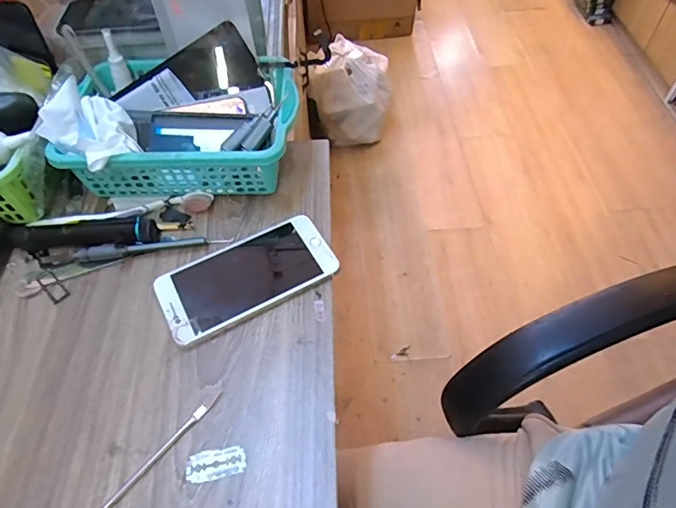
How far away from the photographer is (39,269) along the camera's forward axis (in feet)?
1.407

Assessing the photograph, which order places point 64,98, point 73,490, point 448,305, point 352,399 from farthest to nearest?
1. point 448,305
2. point 352,399
3. point 64,98
4. point 73,490

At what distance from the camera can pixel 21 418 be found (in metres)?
0.357

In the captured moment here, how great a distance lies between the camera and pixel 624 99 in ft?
5.440

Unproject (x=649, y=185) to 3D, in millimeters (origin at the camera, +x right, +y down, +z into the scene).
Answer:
(963, -212, 1433)

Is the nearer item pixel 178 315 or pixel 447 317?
pixel 178 315

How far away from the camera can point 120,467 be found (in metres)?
0.333

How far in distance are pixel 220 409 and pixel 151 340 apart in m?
0.088

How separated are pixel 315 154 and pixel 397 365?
29.63 inches

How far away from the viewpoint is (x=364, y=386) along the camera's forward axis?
44.24 inches

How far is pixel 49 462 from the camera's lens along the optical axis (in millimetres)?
338

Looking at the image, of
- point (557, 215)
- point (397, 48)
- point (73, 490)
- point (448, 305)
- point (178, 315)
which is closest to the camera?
point (73, 490)

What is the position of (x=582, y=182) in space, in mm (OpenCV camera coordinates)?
(772, -227, 1462)

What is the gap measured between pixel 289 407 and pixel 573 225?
1.266 meters

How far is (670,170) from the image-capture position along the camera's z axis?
1471mm

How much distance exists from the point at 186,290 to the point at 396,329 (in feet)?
2.780

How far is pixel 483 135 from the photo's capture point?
1.637 m

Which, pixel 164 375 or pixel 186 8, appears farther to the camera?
pixel 186 8

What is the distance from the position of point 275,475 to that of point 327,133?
4.520 feet

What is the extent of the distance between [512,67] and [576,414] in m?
1.369

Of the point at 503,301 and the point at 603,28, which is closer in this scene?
the point at 503,301

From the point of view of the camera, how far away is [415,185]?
148.3 centimetres

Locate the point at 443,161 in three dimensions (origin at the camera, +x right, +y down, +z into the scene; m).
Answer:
(0.353, -0.308, 1.545)
